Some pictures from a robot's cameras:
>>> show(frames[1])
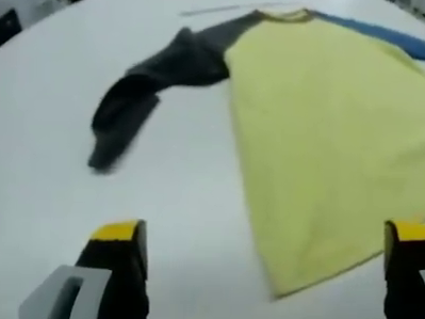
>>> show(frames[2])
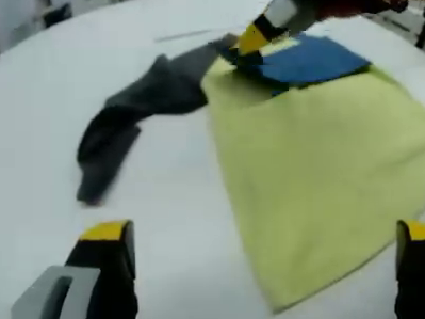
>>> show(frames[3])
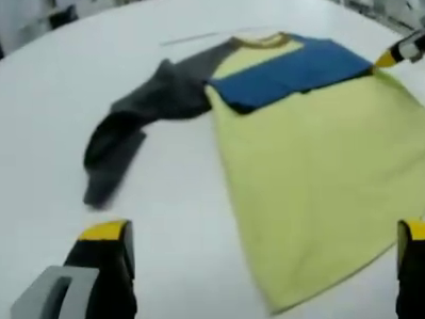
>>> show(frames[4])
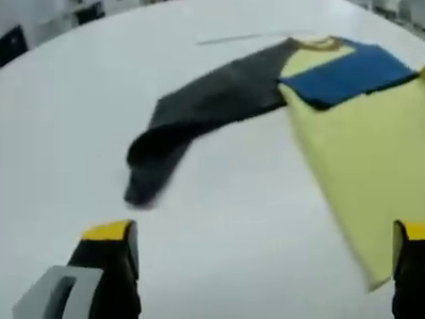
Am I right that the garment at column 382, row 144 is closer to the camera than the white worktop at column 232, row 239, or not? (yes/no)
no
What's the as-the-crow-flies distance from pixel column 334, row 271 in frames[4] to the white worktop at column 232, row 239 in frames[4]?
8.7 centimetres
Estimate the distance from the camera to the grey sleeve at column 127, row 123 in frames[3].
26.2 centimetres
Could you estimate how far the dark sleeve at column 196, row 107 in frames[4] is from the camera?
28.2 centimetres
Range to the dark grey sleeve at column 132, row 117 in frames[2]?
26.2 centimetres
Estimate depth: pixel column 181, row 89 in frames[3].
29.6 centimetres
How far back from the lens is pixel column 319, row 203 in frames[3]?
18.9 centimetres
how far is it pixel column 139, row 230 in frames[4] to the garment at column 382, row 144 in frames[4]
27.7 centimetres
